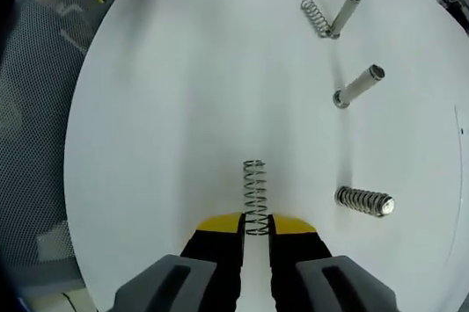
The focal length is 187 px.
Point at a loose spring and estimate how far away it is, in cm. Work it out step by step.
Position in the image: (254, 187)
Opposite edges: (244, 198), (266, 197)
Span in the image = sqrt((266 - 244)^2 + (198 - 197)^2) = 22 px
Actual span ≈ 1.7 cm
Depth = focal length * actual span / span in the image = 187 * 1.7 / 22 = 14.4 cm
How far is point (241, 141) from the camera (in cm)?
14.2
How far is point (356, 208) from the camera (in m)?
0.11
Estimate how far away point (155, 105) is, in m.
0.14
